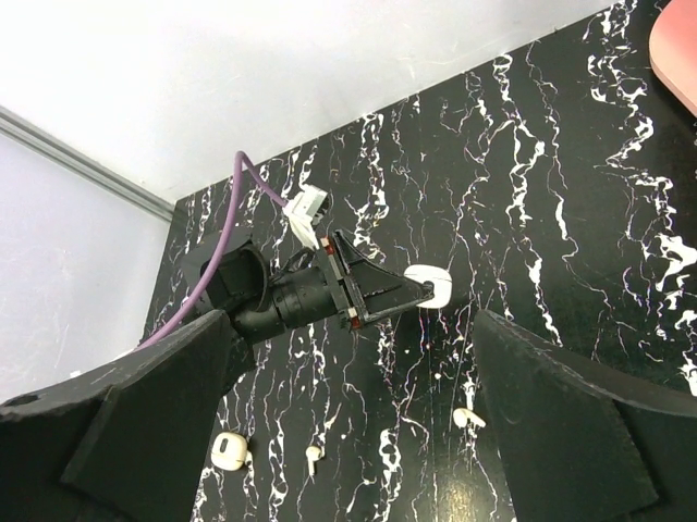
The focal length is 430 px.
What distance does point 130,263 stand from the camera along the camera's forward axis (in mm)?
877

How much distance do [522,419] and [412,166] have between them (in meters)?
0.54

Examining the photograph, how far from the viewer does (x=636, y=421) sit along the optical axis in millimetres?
62

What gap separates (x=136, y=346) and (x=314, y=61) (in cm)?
62.3

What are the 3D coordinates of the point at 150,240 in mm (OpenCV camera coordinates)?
(-440, -54, 926)

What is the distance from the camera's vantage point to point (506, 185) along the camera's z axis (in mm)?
521

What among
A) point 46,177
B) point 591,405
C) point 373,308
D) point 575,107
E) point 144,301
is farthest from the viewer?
point 144,301

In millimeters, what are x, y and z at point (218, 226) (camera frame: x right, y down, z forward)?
(-261, -76, 828)

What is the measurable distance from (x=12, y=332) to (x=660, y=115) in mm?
949

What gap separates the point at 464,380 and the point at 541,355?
1.236ft

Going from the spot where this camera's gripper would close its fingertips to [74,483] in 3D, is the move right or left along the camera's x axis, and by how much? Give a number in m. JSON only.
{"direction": "left", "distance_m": 0.044}

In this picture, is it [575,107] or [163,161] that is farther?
[163,161]

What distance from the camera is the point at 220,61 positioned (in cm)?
63.2

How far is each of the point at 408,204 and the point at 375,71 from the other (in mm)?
222

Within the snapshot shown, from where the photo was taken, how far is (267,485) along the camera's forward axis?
53.4cm

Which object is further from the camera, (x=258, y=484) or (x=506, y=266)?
(x=258, y=484)

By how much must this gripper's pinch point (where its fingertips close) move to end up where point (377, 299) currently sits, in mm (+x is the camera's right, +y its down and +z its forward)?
(27, 15, 283)

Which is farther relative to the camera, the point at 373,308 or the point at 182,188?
the point at 182,188

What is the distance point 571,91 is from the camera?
52.3 centimetres

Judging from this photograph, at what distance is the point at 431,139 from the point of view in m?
0.62

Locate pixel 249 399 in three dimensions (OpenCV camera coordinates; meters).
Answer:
(-0.147, 0.191, 0.607)

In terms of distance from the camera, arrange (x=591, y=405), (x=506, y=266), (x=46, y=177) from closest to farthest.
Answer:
(x=591, y=405) → (x=506, y=266) → (x=46, y=177)

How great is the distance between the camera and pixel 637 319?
15.38 inches

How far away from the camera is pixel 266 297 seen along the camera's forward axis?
416 millimetres

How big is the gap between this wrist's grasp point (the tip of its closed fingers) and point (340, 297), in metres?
0.27

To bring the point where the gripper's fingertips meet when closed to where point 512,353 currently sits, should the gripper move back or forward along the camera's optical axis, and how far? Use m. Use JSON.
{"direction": "back", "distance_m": 0.037}

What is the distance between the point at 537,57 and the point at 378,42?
0.716 ft
